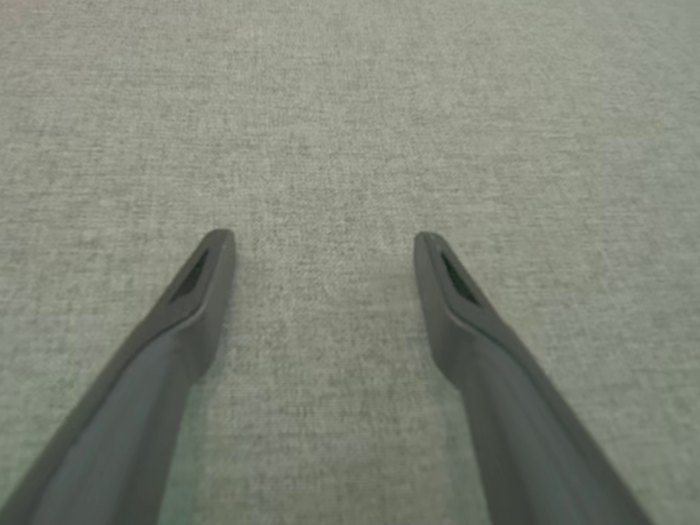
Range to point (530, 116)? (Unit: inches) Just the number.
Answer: 5.8
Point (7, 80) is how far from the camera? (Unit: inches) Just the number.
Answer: 4.8
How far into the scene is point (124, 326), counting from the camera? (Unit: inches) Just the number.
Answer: 3.6
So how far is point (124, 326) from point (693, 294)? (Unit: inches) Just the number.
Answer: 5.4
